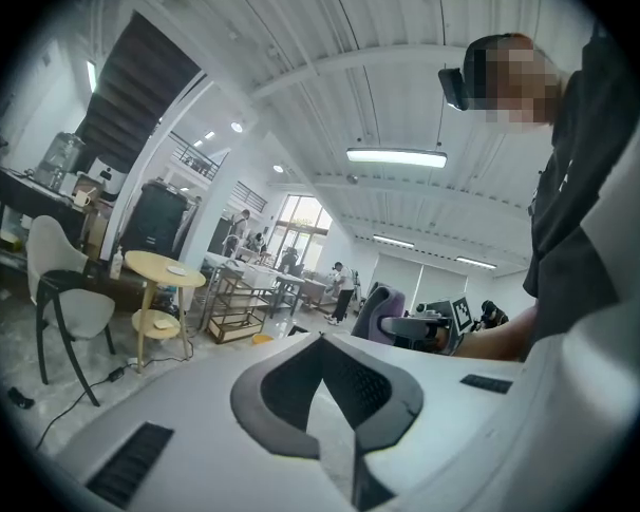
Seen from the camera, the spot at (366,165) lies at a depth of 8 ft.
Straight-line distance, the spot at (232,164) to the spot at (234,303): 5 ft.
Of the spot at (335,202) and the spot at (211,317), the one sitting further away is the spot at (335,202).
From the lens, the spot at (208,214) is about 5 ft away.
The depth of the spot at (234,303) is 5 ft.
